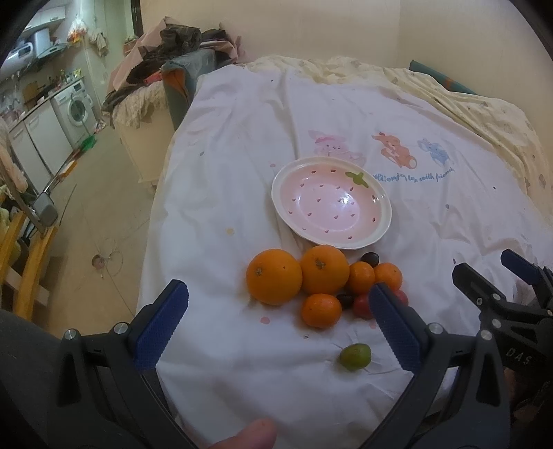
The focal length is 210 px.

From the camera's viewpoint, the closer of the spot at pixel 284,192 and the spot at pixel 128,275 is the spot at pixel 284,192.
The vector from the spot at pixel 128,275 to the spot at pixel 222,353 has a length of 834mm.
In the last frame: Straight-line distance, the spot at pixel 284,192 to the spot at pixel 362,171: 156mm.
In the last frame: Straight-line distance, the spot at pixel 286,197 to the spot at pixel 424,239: 240mm.
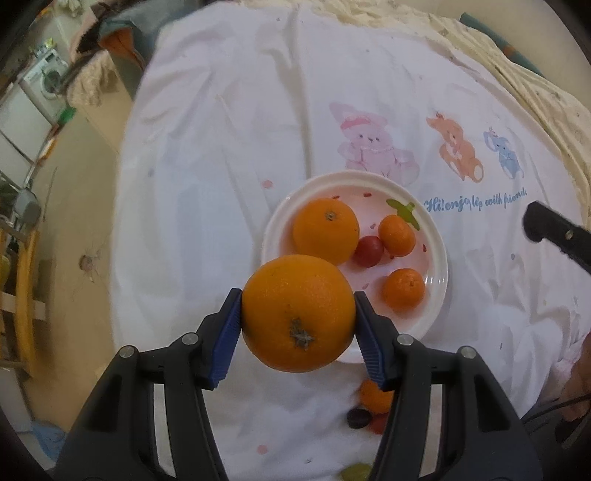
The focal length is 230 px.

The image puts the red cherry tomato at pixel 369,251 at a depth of 215mm.
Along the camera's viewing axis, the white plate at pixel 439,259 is 217mm out.
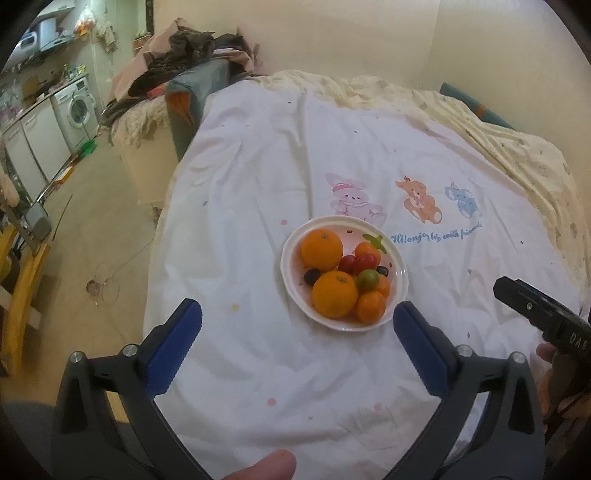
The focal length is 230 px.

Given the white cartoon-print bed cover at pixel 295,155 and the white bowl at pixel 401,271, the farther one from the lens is the white cartoon-print bed cover.
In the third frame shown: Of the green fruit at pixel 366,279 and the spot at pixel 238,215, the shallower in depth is the green fruit at pixel 366,279.
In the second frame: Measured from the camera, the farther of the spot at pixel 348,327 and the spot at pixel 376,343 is the spot at pixel 348,327.
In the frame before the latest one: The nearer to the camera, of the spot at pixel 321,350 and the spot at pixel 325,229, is the spot at pixel 321,350.
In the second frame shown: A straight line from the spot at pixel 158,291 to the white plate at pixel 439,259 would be 292mm long.
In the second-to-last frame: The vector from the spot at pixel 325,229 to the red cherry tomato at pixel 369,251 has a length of 58mm.
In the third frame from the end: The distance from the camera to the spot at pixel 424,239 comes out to 285mm.
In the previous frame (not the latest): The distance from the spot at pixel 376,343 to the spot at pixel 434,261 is 191mm.
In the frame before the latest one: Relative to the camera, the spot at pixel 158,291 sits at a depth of 180mm.
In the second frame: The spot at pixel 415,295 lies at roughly 191mm from the camera.
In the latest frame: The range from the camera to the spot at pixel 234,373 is 218mm.
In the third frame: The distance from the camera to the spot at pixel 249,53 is 953mm.
